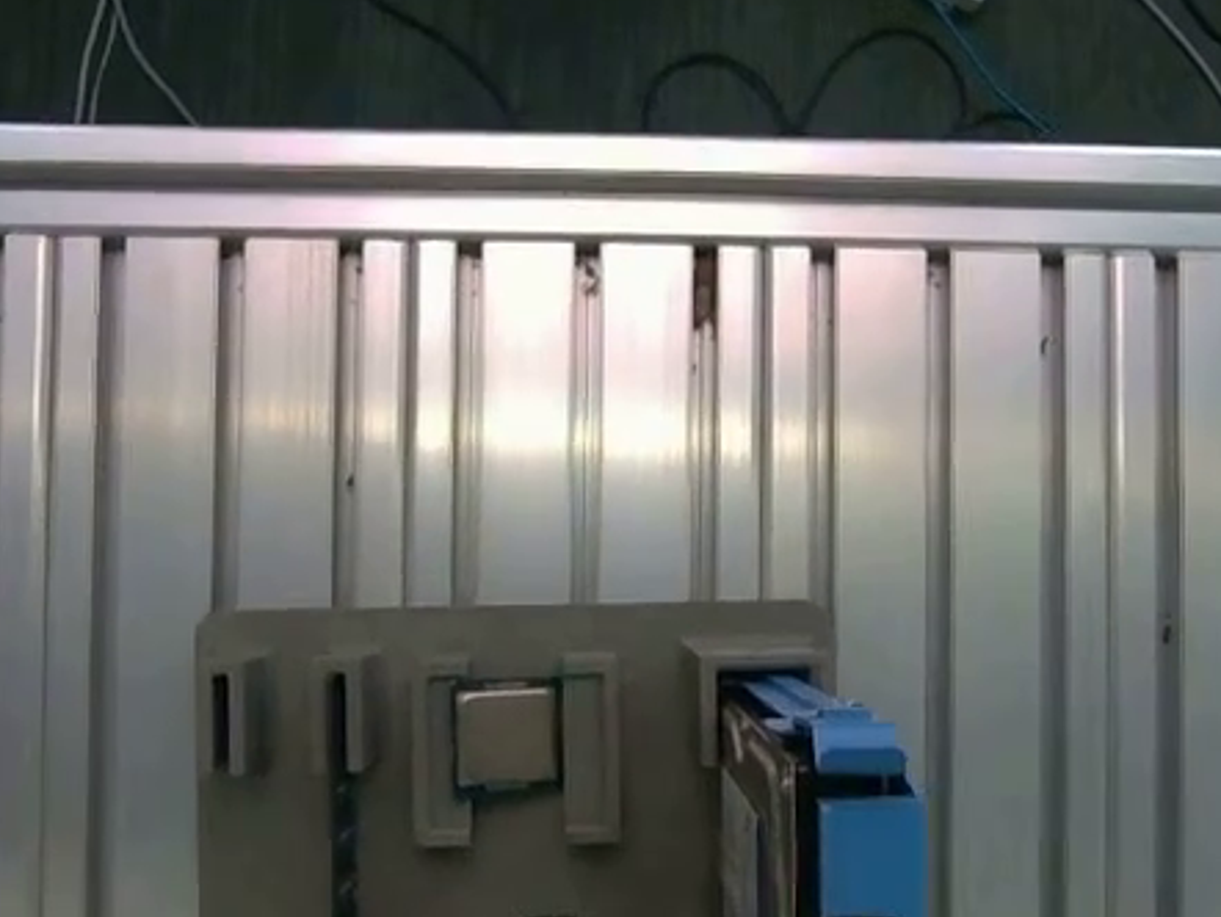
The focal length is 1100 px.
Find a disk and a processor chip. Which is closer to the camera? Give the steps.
Disk: at (819, 805), depth ≈ 20.8 cm
Processor chip: at (501, 733), depth ≈ 34.8 cm
Compare the depths: 20.8 < 34.8
Closer: disk
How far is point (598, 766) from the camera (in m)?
0.35
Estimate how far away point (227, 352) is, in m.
0.37
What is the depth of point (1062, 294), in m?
0.38
